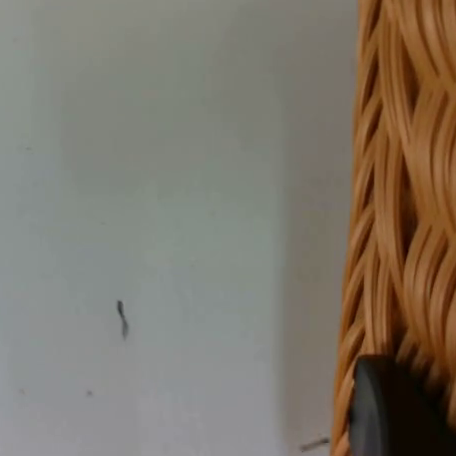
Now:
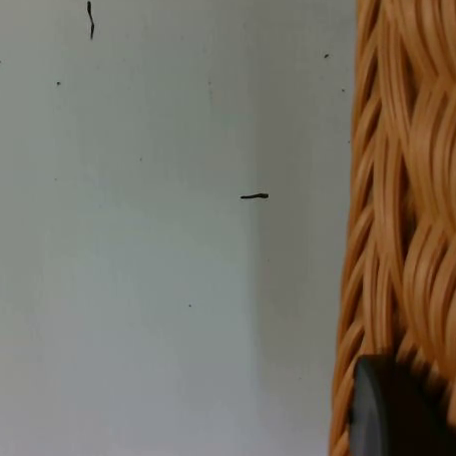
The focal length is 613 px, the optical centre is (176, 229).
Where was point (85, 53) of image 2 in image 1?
[120, 362]
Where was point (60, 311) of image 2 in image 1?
out of view
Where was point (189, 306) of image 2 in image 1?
out of view
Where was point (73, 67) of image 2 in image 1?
[108, 381]
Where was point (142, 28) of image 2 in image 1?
[184, 316]
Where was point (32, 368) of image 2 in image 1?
out of view
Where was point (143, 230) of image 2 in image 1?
out of view
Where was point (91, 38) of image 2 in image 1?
[126, 344]
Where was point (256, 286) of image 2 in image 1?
out of view
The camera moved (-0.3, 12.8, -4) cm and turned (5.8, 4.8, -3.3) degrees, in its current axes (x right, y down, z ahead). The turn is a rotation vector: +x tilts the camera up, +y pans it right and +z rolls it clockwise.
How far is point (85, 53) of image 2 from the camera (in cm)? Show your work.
Same point in image 1: (120, 362)
Lens distortion: small
Without the rotation = (120, 362) rotated by (-5.8, -4.8, 3.3) degrees = (56, 426)
Disparity in y = 426 − 53 = 373 px
Pixels from centre = 426 − 229 = 197 px
Depth = (focal length × move down − pixels from centre × move ahead) ÷ disparity = (613 × 12.8 − 197 × (-4)) ÷ 373 = (7846.4 − (-788)) ÷ 373 = 8634.4 ÷ 373 = 23.1 cm
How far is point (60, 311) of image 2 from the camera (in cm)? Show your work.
Same point in image 1: out of view, so can't triangulate
Depth ≈ 24.3 cm
